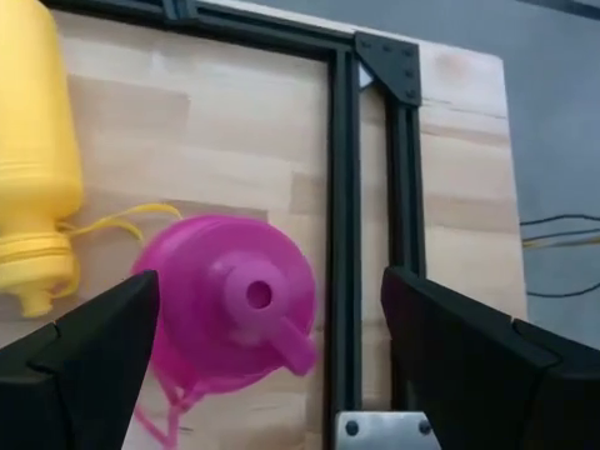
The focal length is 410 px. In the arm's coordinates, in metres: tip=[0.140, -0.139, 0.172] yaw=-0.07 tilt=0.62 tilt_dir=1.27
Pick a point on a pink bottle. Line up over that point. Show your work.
Pink bottle: at (231, 266)
Spot straight below the gripper: (282, 291)
Offset right in the image ≈ -0.013 m
Offset up in the image ≈ 0.006 m
Image right, in the arm's axes = (cos(yaw), sin(yaw)) = (cos(-0.07), sin(-0.07)) = (0.998, -0.070)
Image up, in the arm's axes = (-sin(yaw), cos(yaw)) = (0.070, 0.998)
Move = offset right × image right + offset up × image up = -0.013 × (0.998, -0.070) + 0.006 × (0.070, 0.998) = (-0.013, 0.007) m
Target = tip + move = (0.140, -0.139) + (-0.013, 0.007) = (0.127, -0.132) m
Length of the move = √((-0.013)² + 0.007²) = 0.015 m
Lined up before moving (within 0.02 m)? 0.015 < 0.02, so yes
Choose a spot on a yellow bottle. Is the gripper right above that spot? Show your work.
Yellow bottle: at (11, 156)
Spot straight below the gripper: (282, 291)
Offset right in the image ≈ -0.118 m
Offset up in the image ≈ 0.076 m
Image right, in the arm's axes = (cos(yaw), sin(yaw)) = (cos(-0.07), sin(-0.07)) = (0.998, -0.070)
Image up, in the arm's axes = (-sin(yaw), cos(yaw)) = (0.070, 0.998)
Move = offset right × image right + offset up × image up = -0.118 × (0.998, -0.070) + 0.076 × (0.070, 0.998) = (-0.112, 0.084) m
Target = tip + move = (0.140, -0.139) + (-0.112, 0.084) = (0.028, -0.055) m
Length of the move = √((-0.112)² + 0.084²) = 0.140 m
Lined up (within 0.02 m)? 0.140 ≥ 0.02, so no
